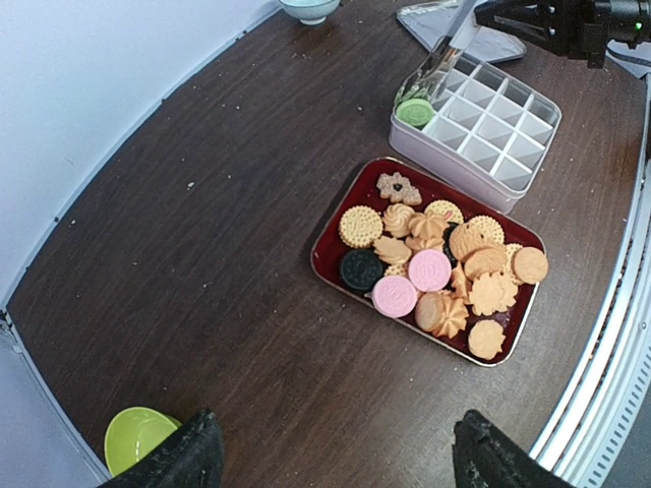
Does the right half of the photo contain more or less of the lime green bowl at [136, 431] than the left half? less
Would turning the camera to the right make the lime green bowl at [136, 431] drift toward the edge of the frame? yes
